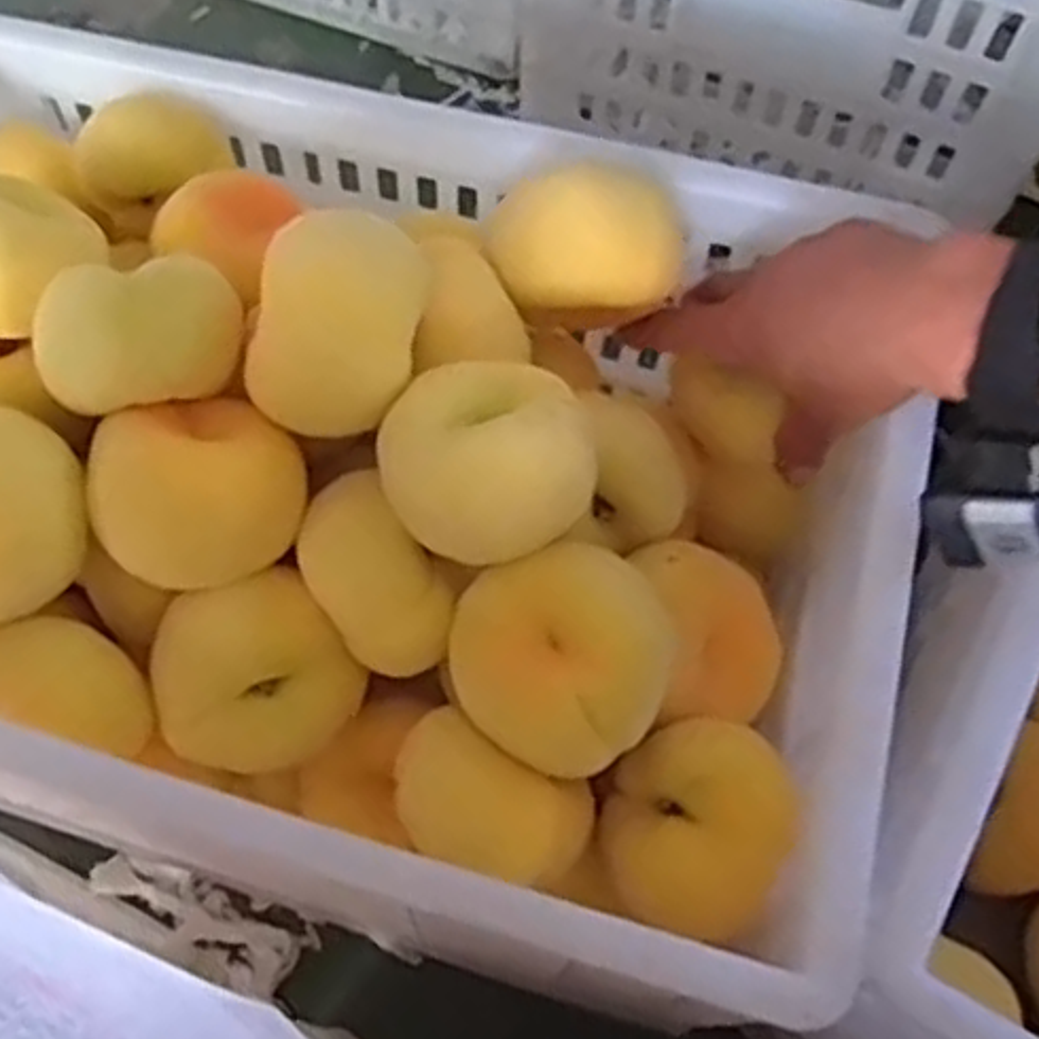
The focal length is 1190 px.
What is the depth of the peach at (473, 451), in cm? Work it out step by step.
Endpoints: (377, 464), (596, 464)
Actual size ≈ 7.9 cm
Apparent size = 596 - 377 = 219 px
Depth = focal length × actual size / apparent size = 1190 × 7.9 / 219 = 42.9 cm
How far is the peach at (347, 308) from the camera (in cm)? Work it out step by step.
Endpoints: (335, 208), (335, 438)
Actual size ≈ 8.7 cm
Apparent size = 438 - 208 = 230 px
Depth = focal length × actual size / apparent size = 1190 × 8.7 / 230 = 45.0 cm
